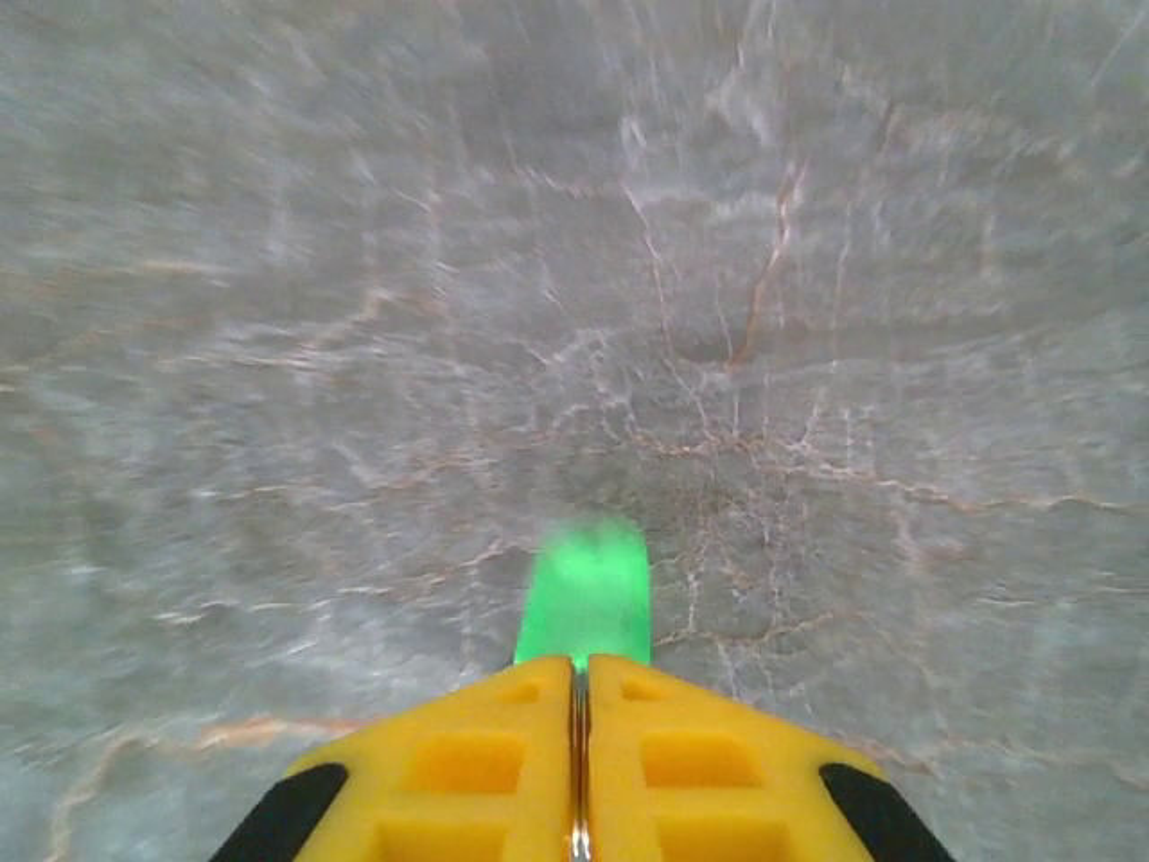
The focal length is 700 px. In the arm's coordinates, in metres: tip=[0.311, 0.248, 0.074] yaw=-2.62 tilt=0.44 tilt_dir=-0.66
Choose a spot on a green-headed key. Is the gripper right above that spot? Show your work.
Green-headed key: at (584, 602)
Where the gripper would land: (624, 593)
Gap right in the image ≈ -0.008 m
Gap up in the image ≈ -0.001 m
Image right, in the arm's axes = (cos(yaw), sin(yaw)) = (cos(-2.62), sin(-2.62)) = (-0.867, -0.498)
Image up, in the arm's axes = (-sin(yaw), cos(yaw)) = (0.498, -0.867)
Move = gap right * image right + gap up * image up = -0.008 * (-0.867, -0.498) + (-0.001) * (0.498, -0.867) = (0.006, 0.005) m
Target = tip + move = (0.311, 0.248) + (0.006, 0.005) = (0.317, 0.253) m
Length of the move = sqrt(0.006^2 + 0.005^2) = 0.008 m
Lined up (within 0.02 m)? 0.008 < 0.02, so yes
